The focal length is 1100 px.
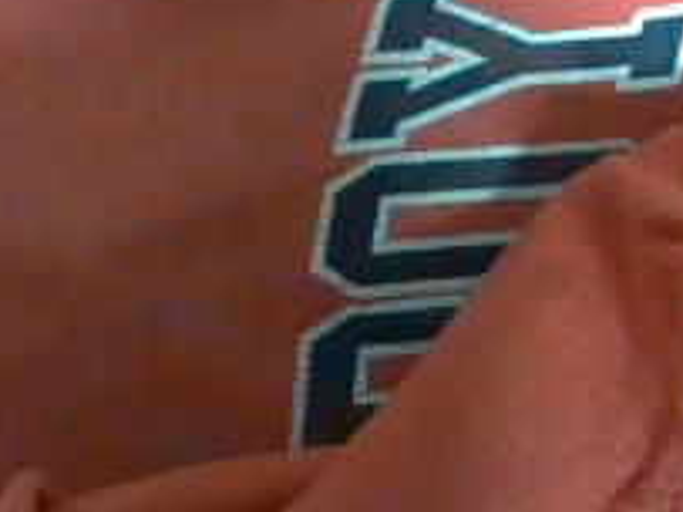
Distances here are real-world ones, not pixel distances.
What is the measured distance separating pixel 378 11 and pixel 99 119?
40 mm

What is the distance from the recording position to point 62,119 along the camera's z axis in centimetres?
14.2

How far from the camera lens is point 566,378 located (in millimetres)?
125

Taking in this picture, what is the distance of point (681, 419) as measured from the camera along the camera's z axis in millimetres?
123

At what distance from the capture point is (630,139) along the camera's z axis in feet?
0.493

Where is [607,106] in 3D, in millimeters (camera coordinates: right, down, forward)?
(35, -20, 150)

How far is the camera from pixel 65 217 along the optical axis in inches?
5.57

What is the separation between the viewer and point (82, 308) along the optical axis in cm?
14.1

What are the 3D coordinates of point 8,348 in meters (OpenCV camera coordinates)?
(-0.044, 0.012, 0.140)

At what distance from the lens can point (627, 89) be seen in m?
0.151

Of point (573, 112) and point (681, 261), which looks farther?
point (573, 112)

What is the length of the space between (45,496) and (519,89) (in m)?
0.081

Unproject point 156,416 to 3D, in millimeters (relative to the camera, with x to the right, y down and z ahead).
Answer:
(-24, 21, 141)

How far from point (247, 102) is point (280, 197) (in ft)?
0.043

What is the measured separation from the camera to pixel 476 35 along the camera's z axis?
0.149m

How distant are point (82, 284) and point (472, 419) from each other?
5.4 centimetres

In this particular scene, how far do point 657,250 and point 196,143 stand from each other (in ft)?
0.194

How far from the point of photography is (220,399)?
14.2 centimetres

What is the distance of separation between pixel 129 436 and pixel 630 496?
0.062m
